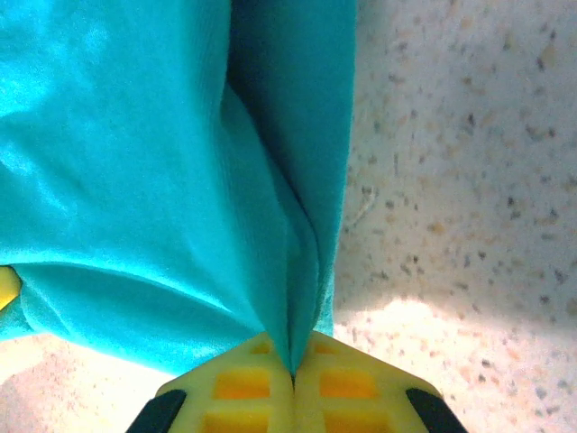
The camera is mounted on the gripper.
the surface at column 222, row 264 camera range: 115mm
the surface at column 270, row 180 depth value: 102mm
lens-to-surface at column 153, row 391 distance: 195mm
